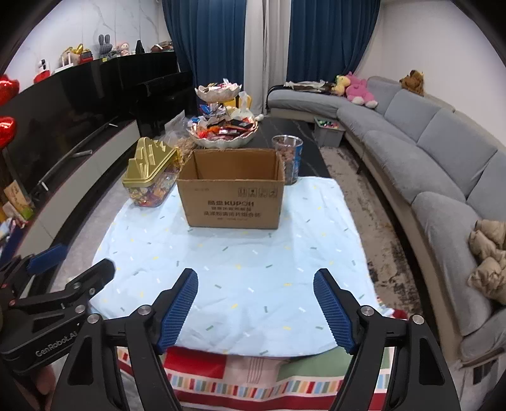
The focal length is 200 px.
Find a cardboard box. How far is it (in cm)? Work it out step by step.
Position in the image: (234, 187)
Endpoints: (178, 188), (283, 188)
Size in the image = 283 - 178 = 105 px
Actual size ~ 22.7 cm
Distance from the camera = focal length * actual size / size in the image = 200 * 22.7 / 105 = 43.2 cm
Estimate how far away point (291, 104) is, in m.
1.757
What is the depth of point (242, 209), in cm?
44.2
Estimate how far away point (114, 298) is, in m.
0.335
